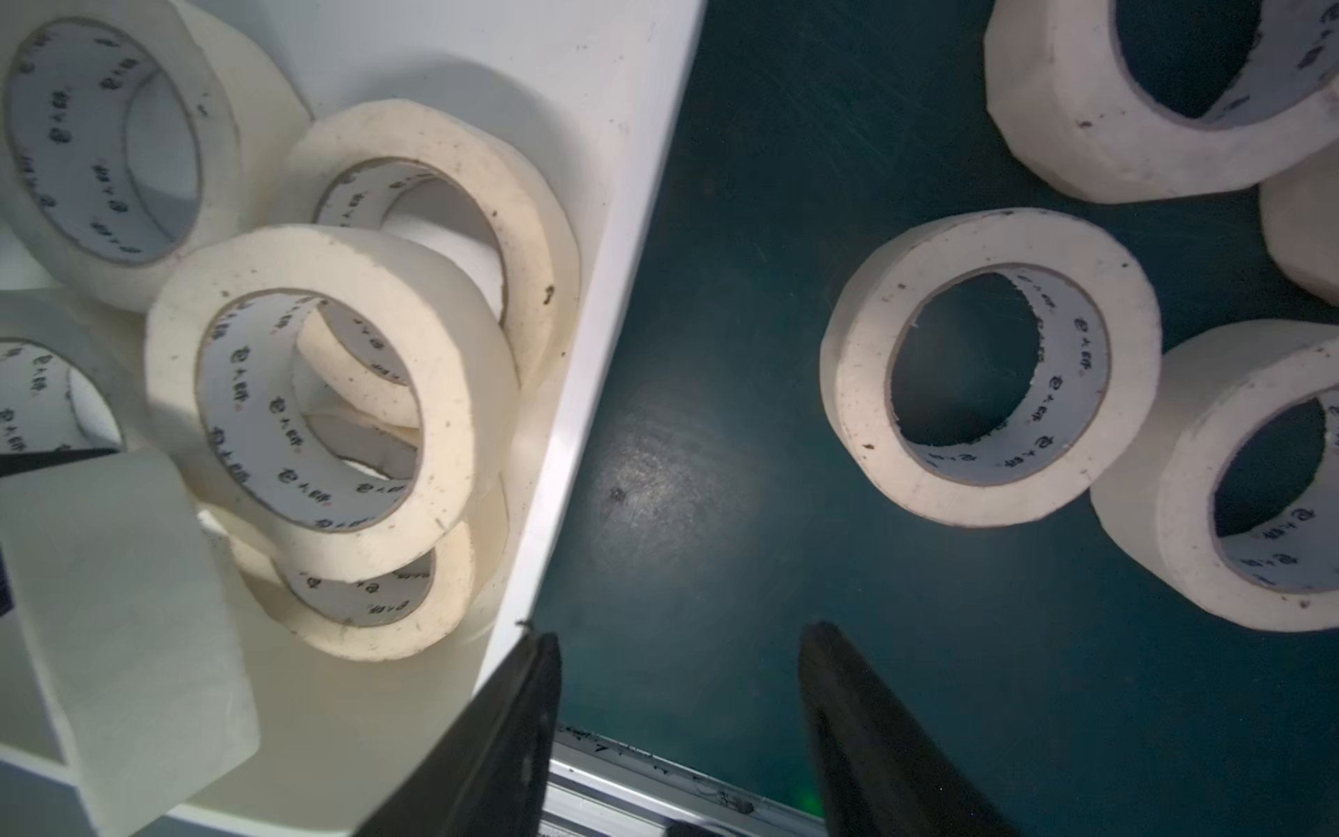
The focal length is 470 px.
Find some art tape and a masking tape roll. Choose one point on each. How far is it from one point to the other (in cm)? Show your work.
Art tape: at (1085, 129), depth ≈ 15.8 cm
Masking tape roll: at (346, 524), depth ≈ 17.2 cm
Gap across the image ≈ 28.9 cm
Depth gap = 17.2 − 15.8 = 1.4 cm
Distance = √(gap across the image² + depth gap²) = √(28.9² + 1.4²) = 28.9 cm
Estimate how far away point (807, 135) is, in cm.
19.6
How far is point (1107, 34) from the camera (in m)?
0.151
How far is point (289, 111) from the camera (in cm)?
19.5
